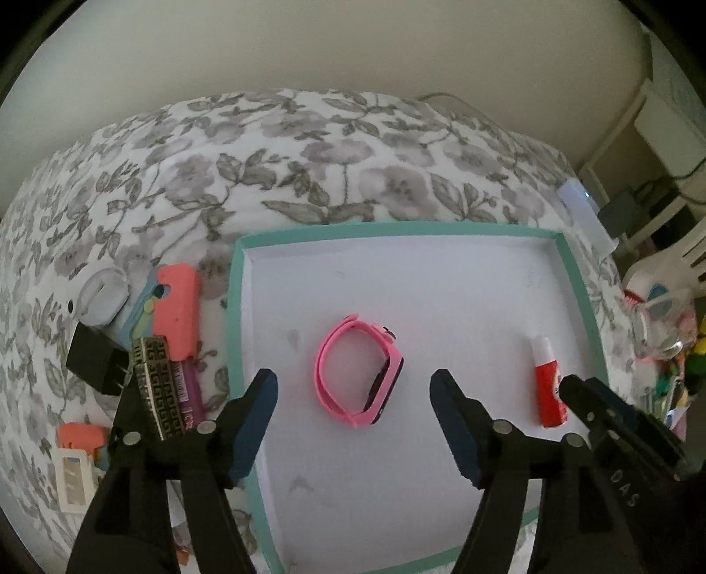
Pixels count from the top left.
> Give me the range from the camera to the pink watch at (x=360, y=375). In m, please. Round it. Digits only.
0.17
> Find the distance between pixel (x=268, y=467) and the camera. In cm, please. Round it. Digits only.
14
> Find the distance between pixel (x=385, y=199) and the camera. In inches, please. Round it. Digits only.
9
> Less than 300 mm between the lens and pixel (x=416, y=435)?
Yes.
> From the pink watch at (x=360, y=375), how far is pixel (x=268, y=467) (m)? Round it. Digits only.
0.09
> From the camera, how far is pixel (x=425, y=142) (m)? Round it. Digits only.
0.26
